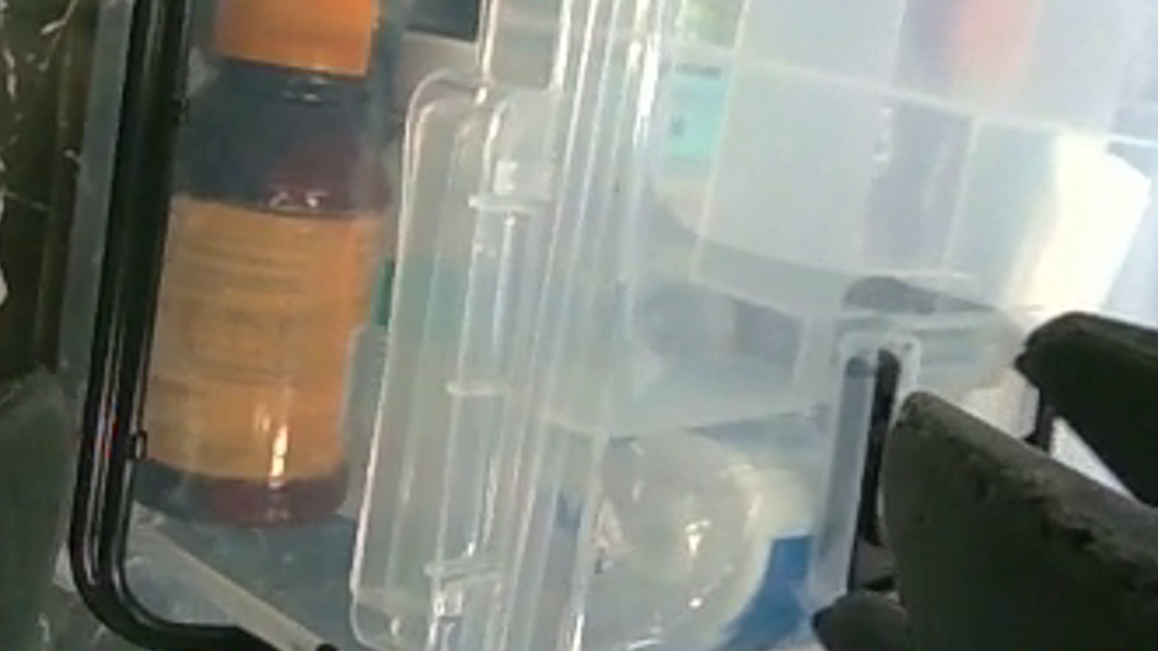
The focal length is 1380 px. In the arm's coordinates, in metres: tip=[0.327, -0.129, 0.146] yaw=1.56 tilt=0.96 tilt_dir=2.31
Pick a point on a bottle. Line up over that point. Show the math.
Bottle: pixel (274, 428)
Where the gripper would land: (153, 293)
Error right in the image ~ 0.025 m
Error up in the image ~ -0.032 m
Image right, in the arm's axes = (cos(yaw), sin(yaw)) = (cos(1.56), sin(1.56)) = (0.011, 1.000)
Image up, in the arm's axes = (-sin(yaw), cos(yaw)) = (-1.000, 0.011)
Move = error right * image right + error up * image up = 0.025 * (0.011, 1.000) + (-0.032) * (-1.000, 0.011) = (0.032, 0.025) m
Target = tip + move = (0.327, -0.129) + (0.032, 0.025) = (0.359, -0.104) m
Distance to move = sqrt(0.032**2 + 0.025**2) = 0.041 m
Lined up before moving (within 0.02 m)? 0.041 >= 0.02, so no
